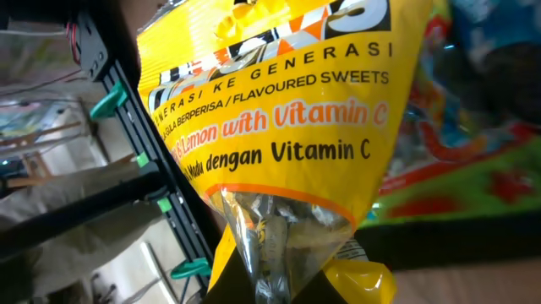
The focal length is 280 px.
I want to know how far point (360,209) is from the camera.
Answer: Approximately 0.077 m.
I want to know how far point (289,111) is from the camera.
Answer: Approximately 0.078 m.
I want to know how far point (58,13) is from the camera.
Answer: Approximately 0.319 m.
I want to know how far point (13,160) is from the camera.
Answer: Approximately 2.314 m.
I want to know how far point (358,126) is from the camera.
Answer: Approximately 0.077 m.
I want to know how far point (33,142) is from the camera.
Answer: Approximately 2.329 m.
